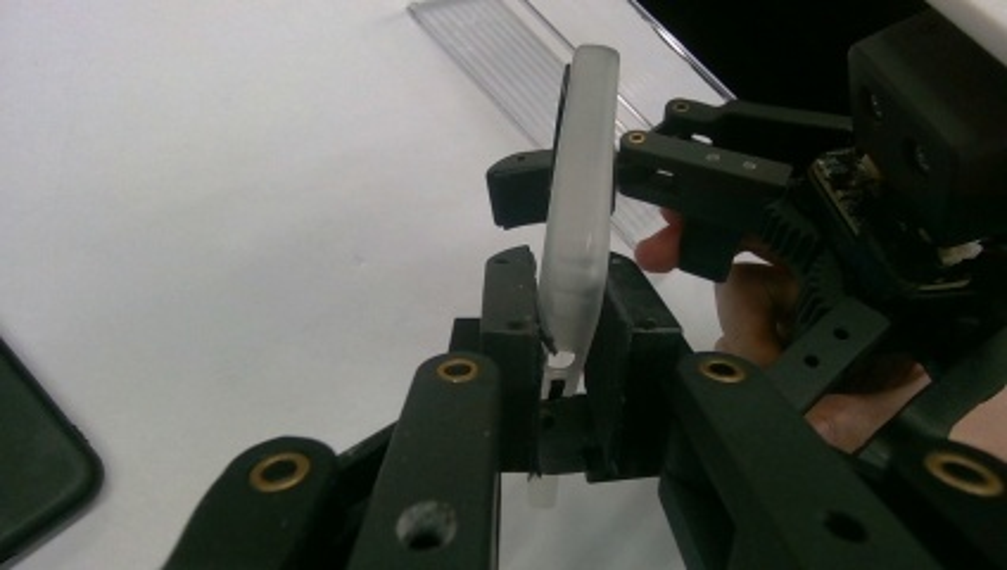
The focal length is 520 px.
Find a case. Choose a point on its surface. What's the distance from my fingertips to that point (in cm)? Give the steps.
Where the fingertips would meet: pixel (549, 294), depth ≈ 11.2 cm
Case: pixel (580, 203), depth ≈ 8.1 cm
Forward = object depth − fingertip depth = 8.1 − 11.2 = -3.1 cm
Right of the fingertips ≈ 0.2 cm
Down from the fingertips ≈ -1.5 cm
Straight-line distance = √(forward² + right² + down²) = √((-3.1)² + 0.2² + (-1.5)²) = 3.4 cm
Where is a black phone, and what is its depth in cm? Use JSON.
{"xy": [36, 469], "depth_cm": 17.3}
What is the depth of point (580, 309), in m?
0.079
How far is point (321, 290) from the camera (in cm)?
25.1
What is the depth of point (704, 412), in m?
0.064
